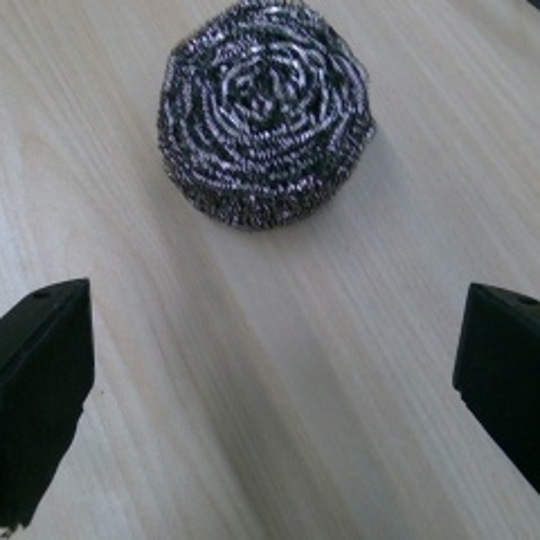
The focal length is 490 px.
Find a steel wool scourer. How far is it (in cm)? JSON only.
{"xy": [264, 109], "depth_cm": 12.2}
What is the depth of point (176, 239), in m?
0.157
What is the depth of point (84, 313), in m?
0.091
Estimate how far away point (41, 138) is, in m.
0.164
